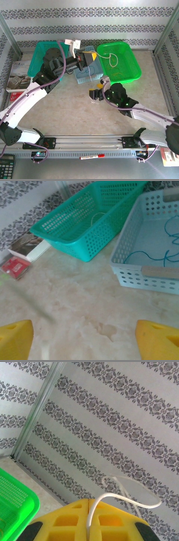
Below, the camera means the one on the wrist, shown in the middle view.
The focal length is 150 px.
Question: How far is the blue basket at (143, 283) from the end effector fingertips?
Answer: 23.1 centimeters from the fingertips.

